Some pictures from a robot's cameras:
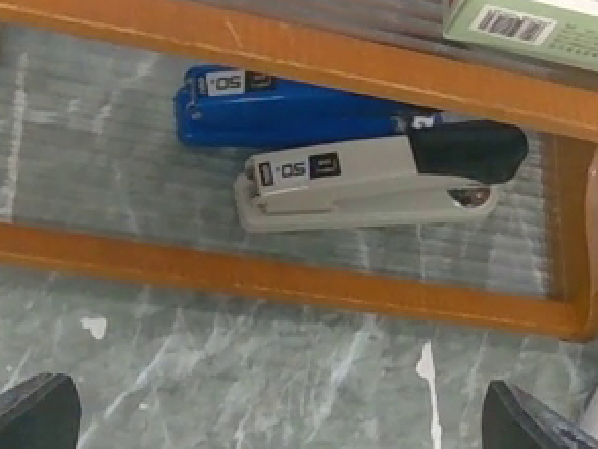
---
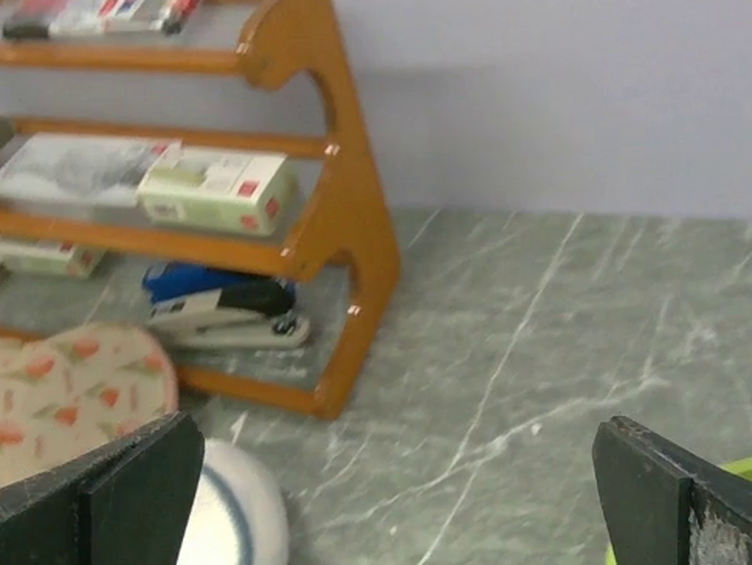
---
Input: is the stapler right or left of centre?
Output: left
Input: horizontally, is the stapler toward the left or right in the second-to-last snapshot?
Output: right
